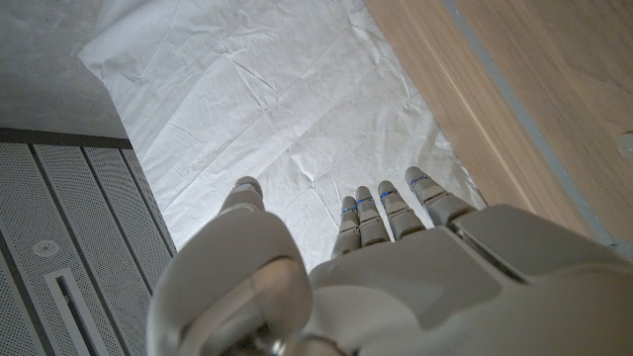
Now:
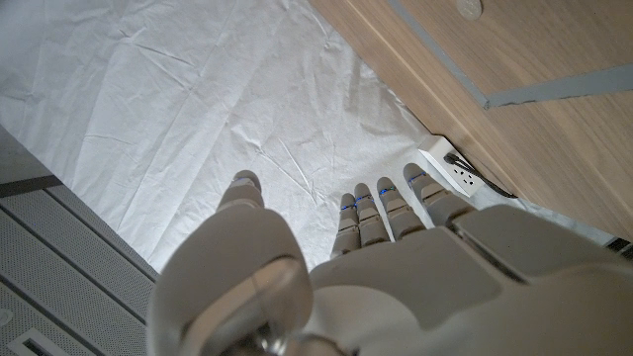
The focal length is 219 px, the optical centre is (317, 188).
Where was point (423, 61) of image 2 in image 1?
[528, 165]
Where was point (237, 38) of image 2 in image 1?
[322, 77]
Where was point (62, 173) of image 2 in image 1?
[138, 147]
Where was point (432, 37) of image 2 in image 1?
[556, 151]
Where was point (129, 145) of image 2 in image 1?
[198, 142]
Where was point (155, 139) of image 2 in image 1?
[221, 144]
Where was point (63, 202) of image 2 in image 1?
[129, 164]
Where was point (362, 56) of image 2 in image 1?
[441, 126]
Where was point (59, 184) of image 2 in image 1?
[131, 149]
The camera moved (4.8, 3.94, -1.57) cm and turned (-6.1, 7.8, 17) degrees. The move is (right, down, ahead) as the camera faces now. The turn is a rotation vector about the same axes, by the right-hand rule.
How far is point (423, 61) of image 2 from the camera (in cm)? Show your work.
Same point in image 1: (528, 165)
Lens distortion: small, but non-square pixels can throw off triangulation
Depth by eye ≈ 30.5 cm
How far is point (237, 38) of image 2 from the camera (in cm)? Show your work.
Same point in image 1: (322, 77)
Lens distortion: small, but non-square pixels can throw off triangulation
Depth by eye ≈ 52.8 cm
